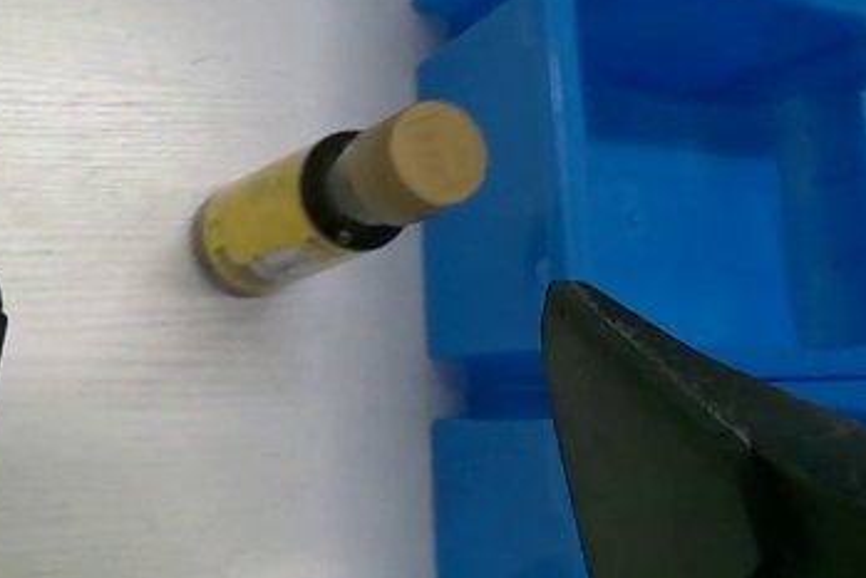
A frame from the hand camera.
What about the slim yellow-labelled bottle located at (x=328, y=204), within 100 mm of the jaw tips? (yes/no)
no

